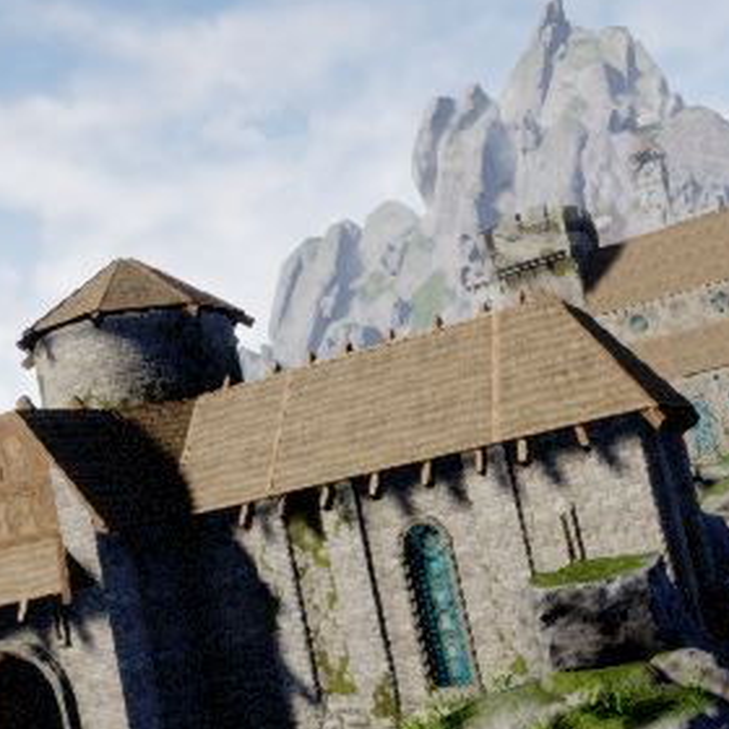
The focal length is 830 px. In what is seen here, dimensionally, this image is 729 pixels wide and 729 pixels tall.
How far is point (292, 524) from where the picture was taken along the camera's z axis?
20901 mm

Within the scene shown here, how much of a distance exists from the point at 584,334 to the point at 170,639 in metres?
12.3

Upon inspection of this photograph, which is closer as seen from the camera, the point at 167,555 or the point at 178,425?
the point at 167,555

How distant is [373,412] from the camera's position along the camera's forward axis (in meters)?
20.4

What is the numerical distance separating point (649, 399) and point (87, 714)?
1421 centimetres

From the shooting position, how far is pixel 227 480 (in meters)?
21.7

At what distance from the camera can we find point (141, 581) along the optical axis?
2073 centimetres

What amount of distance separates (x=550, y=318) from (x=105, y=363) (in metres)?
12.5

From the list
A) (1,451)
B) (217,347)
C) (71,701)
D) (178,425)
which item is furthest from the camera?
(217,347)

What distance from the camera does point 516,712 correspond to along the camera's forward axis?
1356 cm

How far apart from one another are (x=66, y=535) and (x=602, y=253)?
1968 inches

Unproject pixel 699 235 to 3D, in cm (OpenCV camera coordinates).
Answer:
(2448, -930, 5777)

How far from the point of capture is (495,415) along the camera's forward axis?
18318 millimetres

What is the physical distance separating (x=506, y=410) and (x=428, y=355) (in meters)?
3.02

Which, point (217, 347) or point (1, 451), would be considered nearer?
point (1, 451)

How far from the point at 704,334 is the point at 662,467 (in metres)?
40.1

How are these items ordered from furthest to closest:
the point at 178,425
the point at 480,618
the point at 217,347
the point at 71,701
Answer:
the point at 217,347, the point at 178,425, the point at 71,701, the point at 480,618

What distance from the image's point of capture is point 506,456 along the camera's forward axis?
59.8 feet

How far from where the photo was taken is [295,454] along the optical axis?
21.0 meters

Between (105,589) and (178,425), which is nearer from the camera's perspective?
(105,589)

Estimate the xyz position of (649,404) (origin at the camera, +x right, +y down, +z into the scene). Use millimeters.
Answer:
(5886, 860, 16311)

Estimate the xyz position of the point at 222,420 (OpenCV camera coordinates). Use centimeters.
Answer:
(-356, 158, 2320)

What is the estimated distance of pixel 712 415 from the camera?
51.8 m
